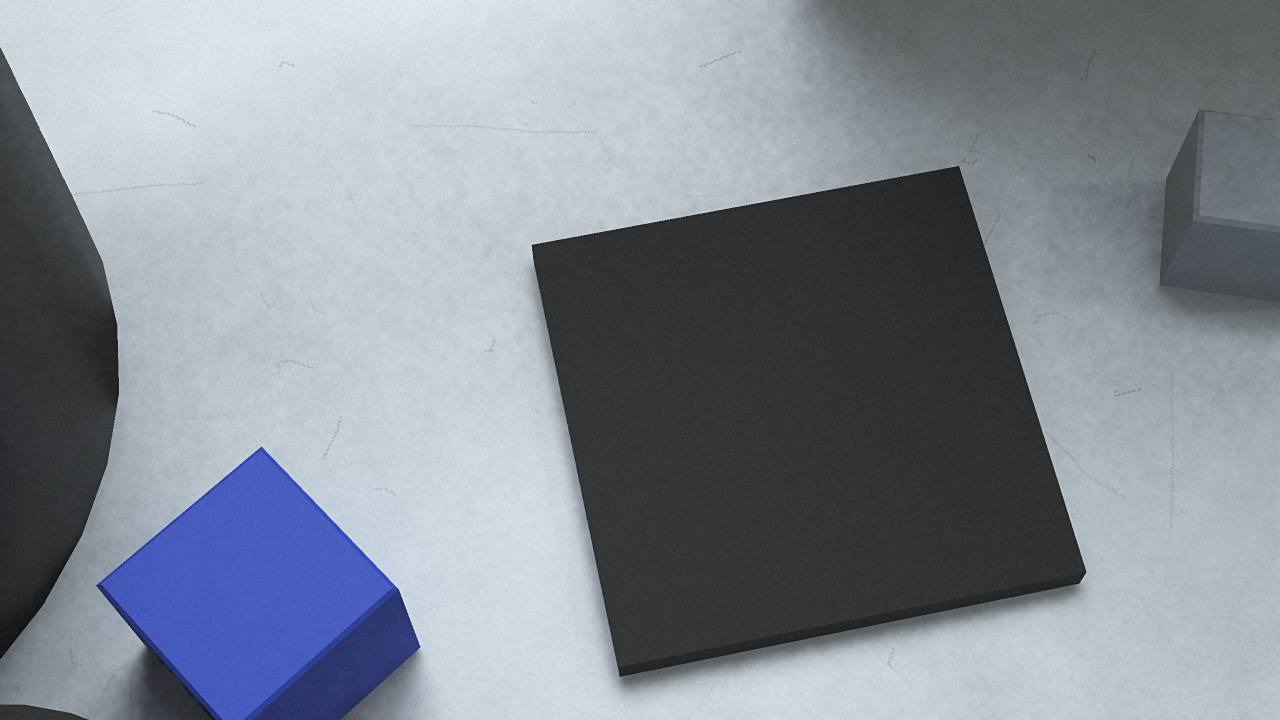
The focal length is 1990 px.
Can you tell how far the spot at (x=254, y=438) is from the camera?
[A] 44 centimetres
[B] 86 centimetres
A
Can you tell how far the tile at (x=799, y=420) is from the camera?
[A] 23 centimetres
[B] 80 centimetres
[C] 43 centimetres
C
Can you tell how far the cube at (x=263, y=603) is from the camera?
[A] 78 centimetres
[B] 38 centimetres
B
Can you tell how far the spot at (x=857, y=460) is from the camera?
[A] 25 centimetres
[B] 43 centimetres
B
